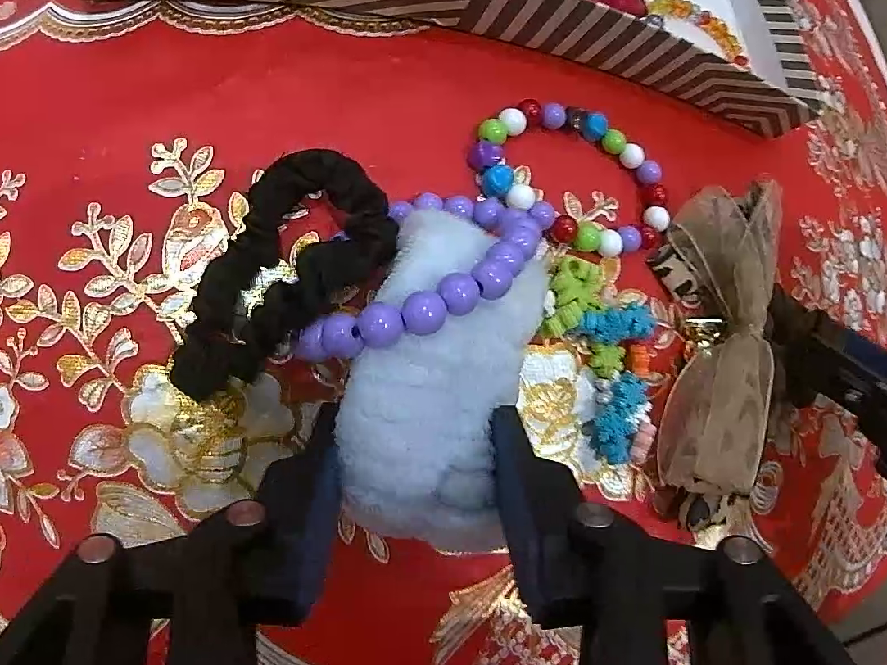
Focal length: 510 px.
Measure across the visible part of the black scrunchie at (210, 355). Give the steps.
Actual size: about 6.7 cm
Opposite edges: (178, 347), (369, 178)
Size in the image = sqrt((369 - 178)^2 + (347 - 178)^2) = 255 px
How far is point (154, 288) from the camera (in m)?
0.13
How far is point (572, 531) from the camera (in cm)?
7.5
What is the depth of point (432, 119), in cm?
16.1
